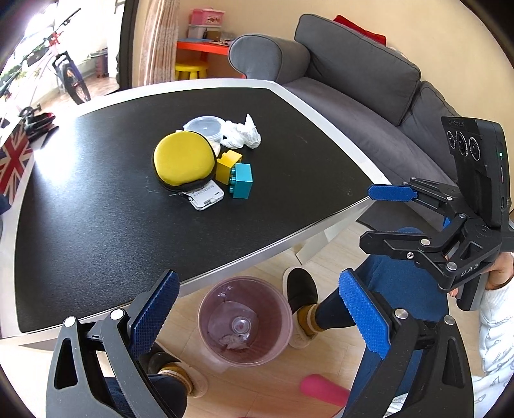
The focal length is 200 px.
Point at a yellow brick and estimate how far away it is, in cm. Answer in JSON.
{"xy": [228, 167], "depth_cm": 22.7}
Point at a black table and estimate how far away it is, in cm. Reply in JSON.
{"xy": [96, 225], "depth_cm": 17.0}
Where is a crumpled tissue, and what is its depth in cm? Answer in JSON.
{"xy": [236, 340], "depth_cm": 50.2}
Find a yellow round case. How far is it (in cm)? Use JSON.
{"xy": [182, 164], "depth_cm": 19.7}
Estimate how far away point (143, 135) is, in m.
0.27
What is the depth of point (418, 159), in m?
0.67
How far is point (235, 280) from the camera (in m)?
0.44
